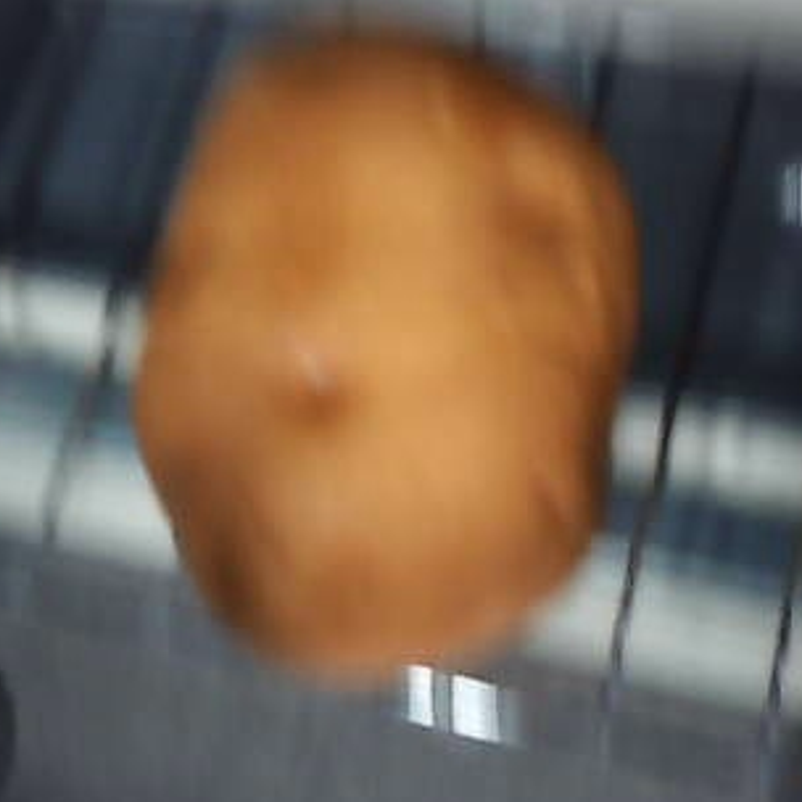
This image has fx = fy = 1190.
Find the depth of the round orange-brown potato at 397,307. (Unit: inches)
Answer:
5.4 in
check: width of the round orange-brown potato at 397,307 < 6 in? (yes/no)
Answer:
yes
